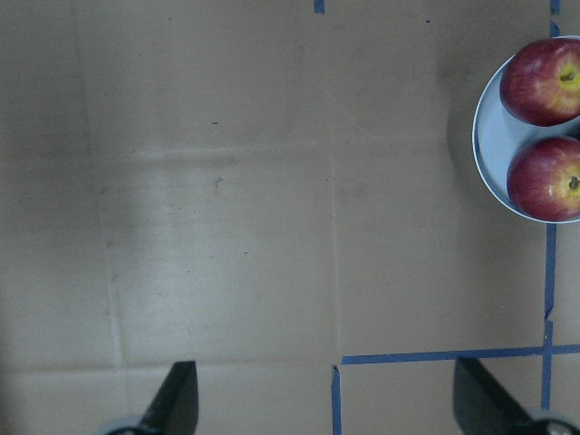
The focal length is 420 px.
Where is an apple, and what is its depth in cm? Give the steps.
Position in the image: (540, 79)
Edge pixels: (539, 40), (539, 125)
Span in the image = 125 - 40 = 85 px
Physical span ≈ 7.5 cm
Depth = focal length · physical span / span in the image = 420 · 7.5 / 85 = 37.1 cm
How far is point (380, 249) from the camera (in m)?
0.457
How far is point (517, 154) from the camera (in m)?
0.417
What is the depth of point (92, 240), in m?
0.458
